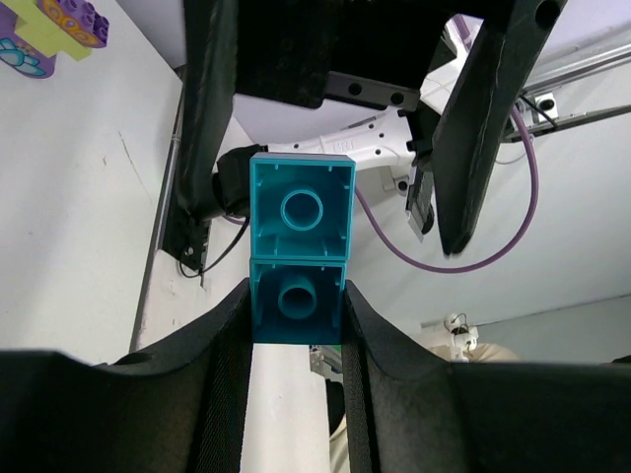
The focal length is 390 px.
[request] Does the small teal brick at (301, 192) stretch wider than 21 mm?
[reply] yes
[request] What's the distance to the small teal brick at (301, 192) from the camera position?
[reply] 11.8 cm from the camera.
